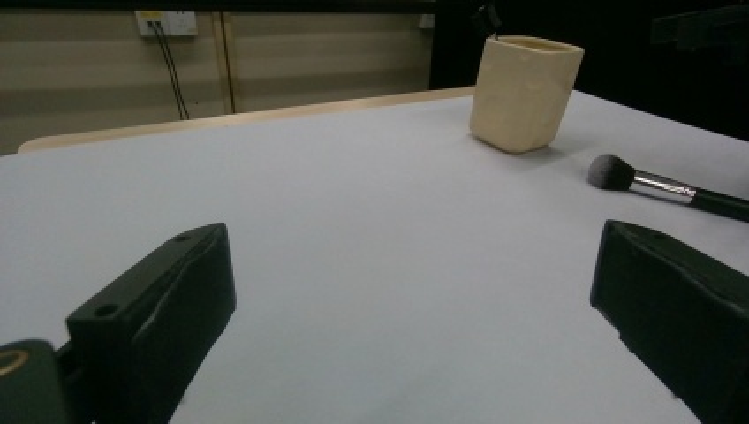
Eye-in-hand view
Reading the photo left to right like a line of English text, do you come to the cup after or before the photo's centre? Answer: After
Swinging the camera right or left would put the cup closer to the centre of view. Which is it? Answer: Right
